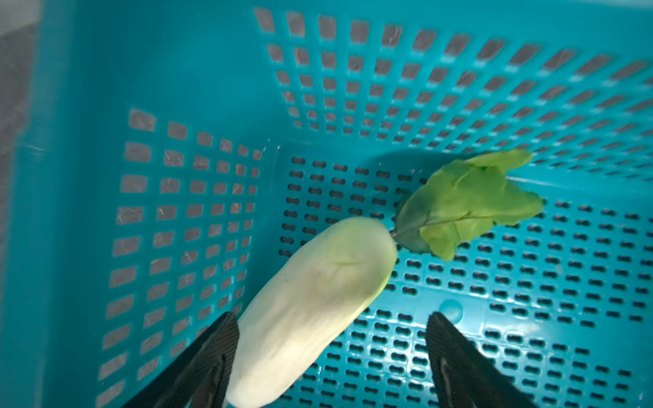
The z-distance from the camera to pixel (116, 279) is 0.082 m.
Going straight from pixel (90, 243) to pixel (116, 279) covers 0.016 m.
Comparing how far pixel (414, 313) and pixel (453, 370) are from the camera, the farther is pixel (414, 313).
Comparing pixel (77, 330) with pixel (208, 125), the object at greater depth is pixel (208, 125).
